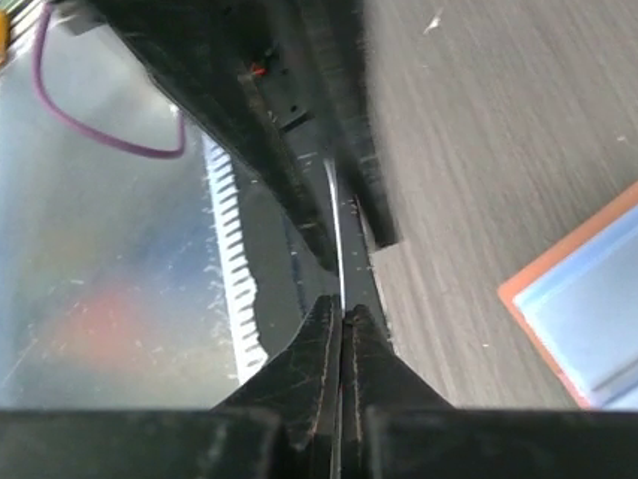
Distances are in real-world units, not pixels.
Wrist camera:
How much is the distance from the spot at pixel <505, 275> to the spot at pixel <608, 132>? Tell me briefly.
Around 10.2 cm, point to point.
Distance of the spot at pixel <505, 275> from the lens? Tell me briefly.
The camera is 34.4 cm from the spot at pixel <505, 275>.
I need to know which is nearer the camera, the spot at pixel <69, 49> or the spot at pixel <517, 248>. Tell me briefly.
Looks like the spot at pixel <517, 248>.
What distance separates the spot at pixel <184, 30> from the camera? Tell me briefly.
It's roughly 10.5 cm from the lens.
